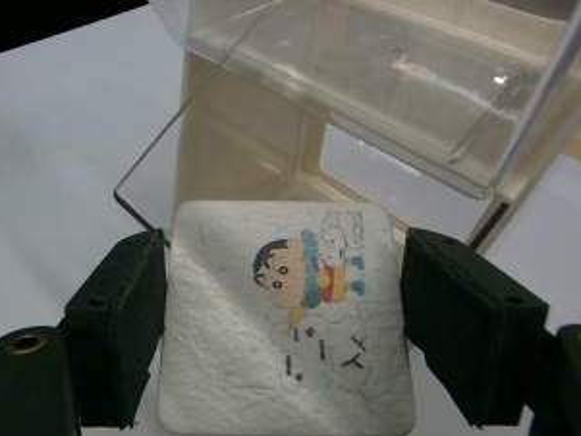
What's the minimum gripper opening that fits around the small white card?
0.049 meters
